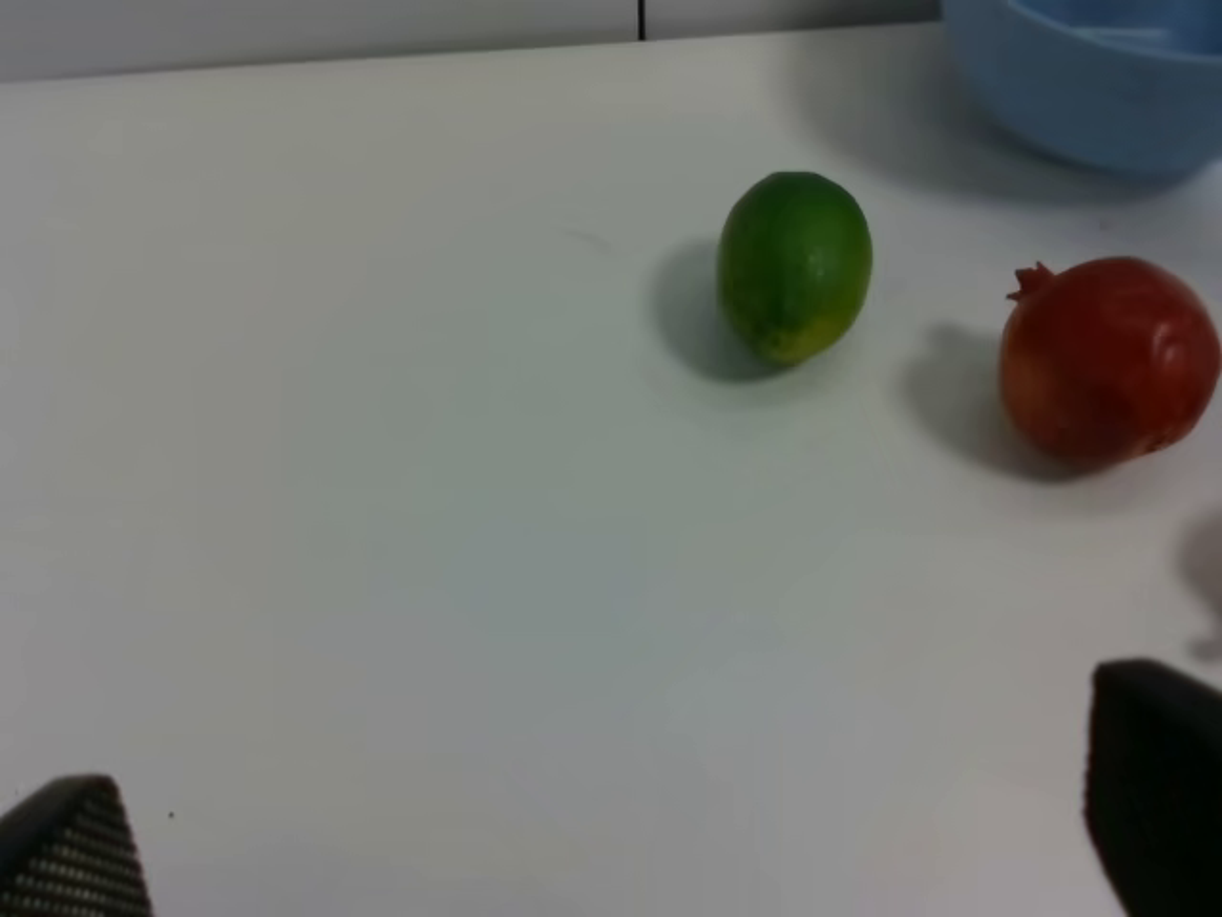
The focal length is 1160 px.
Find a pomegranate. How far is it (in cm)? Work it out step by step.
Location: (1106, 362)
Edge pixels: (1110, 258), (1110, 465)
Size in the image = 465 - 258 = 207 px
Actual size ~ 7.3 cm
Depth = focal length * actual size / size in the image = 1160 * 7.3 / 207 = 40.9 cm
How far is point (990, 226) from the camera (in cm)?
54.0
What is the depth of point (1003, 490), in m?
0.44
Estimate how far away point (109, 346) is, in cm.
50.0
